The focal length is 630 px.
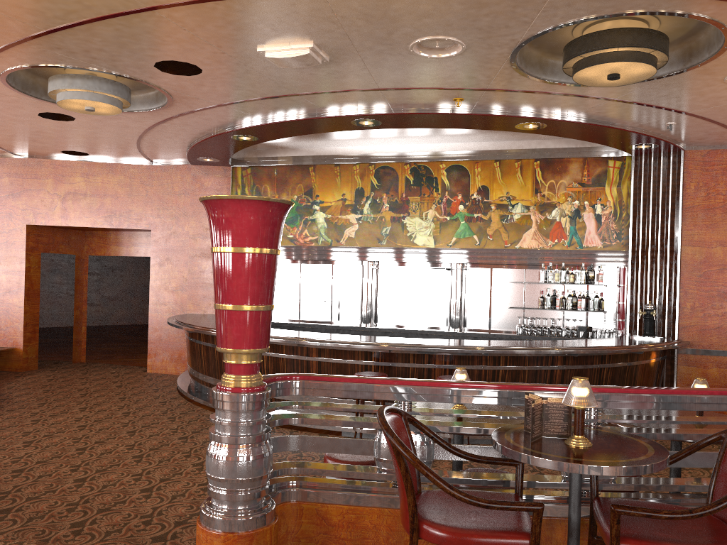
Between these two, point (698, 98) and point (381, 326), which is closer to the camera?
point (698, 98)

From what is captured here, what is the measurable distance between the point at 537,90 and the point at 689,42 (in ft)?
4.42

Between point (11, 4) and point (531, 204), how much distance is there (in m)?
6.90

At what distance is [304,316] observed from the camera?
10.5 metres

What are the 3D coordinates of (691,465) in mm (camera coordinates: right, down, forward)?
(1467, 825, 2812)

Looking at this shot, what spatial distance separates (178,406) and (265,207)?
6.31m

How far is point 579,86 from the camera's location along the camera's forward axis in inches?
234

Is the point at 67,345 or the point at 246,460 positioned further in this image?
the point at 67,345

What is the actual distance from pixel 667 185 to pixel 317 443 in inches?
288

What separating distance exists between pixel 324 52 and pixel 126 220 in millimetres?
6644

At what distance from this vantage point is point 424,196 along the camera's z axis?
31.8 feet

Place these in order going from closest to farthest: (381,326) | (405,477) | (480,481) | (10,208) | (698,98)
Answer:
(405,477) → (480,481) → (698,98) → (381,326) → (10,208)

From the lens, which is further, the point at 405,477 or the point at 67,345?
the point at 67,345

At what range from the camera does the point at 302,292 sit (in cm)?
1050

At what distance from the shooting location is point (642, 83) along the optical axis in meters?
5.83

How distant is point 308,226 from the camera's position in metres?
10.3

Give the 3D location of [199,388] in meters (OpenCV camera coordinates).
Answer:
(-2.26, 1.48, 8.69)

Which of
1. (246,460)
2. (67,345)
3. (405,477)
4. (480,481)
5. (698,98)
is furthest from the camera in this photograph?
(67,345)

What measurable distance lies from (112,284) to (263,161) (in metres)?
12.4

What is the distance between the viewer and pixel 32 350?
10653mm

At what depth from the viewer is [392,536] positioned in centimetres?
275

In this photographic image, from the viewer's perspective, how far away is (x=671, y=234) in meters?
8.41

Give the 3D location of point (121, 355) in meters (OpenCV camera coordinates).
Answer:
(-5.11, 1.56, 13.31)
